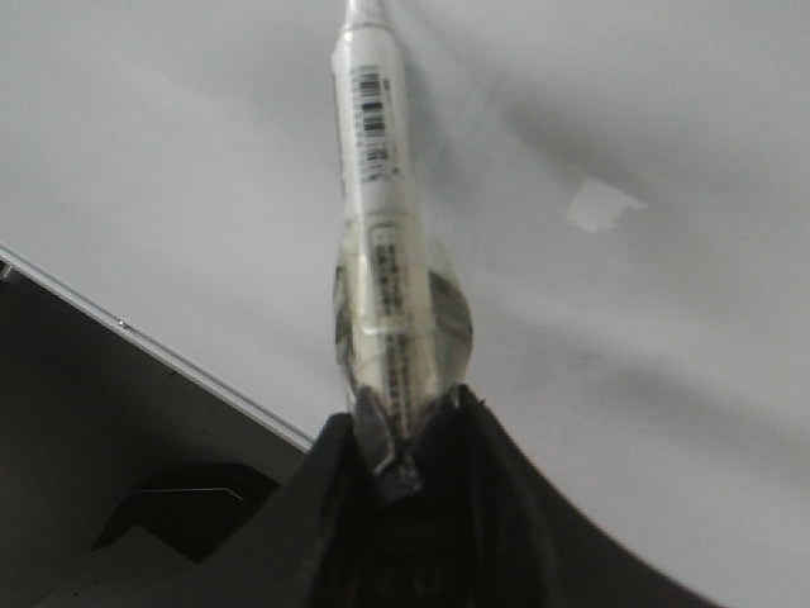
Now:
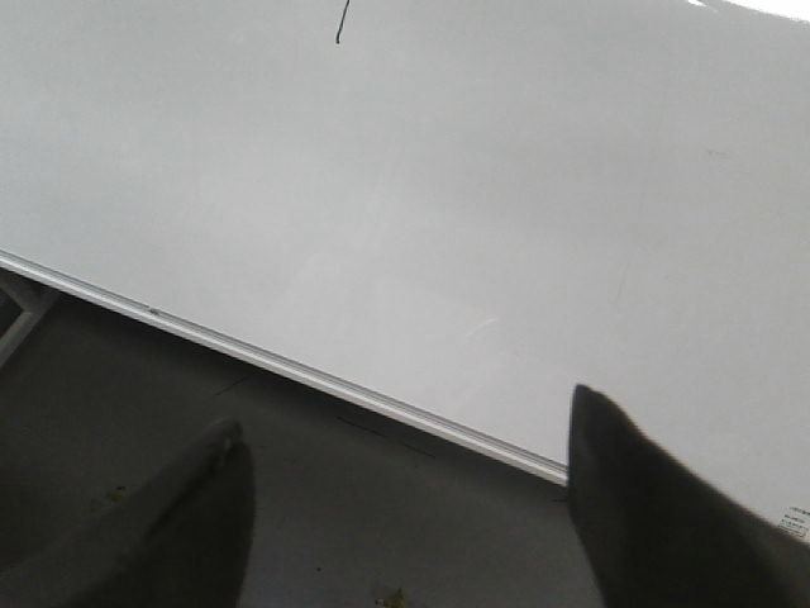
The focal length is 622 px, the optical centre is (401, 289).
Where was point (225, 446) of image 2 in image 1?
on the gripper
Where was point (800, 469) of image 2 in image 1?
out of view
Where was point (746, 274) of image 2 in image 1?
out of view
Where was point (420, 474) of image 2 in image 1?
hidden
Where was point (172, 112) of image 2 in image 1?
[56, 64]
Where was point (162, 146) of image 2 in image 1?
[60, 120]
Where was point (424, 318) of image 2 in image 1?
hidden
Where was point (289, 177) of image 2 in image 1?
[282, 223]
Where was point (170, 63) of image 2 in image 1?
out of view
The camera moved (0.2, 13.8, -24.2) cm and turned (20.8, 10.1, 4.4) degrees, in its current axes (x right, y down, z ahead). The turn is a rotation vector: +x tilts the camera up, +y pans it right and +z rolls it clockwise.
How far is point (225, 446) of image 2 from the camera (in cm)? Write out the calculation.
Match in image 1: it moves with the camera, so can't triangulate
Estimated depth ≈ 9.9 cm
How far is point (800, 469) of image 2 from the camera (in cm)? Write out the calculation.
Match in image 1: out of view, so can't triangulate
Estimated depth ≈ 40.3 cm
